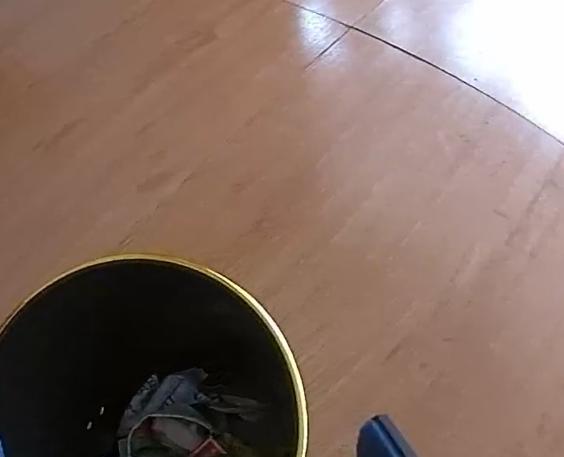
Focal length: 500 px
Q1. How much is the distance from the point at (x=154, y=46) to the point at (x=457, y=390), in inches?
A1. Roughly 29.9 inches in a straight line.

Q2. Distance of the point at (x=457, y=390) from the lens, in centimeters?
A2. Around 51.8 centimeters.

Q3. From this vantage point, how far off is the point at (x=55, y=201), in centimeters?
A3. Approximately 70.6 centimeters.

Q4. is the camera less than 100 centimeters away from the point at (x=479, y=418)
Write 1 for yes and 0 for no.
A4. 1

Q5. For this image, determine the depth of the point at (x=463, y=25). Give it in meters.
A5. Maybe 0.817 meters.

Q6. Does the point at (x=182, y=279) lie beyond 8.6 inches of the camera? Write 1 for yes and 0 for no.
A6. 1

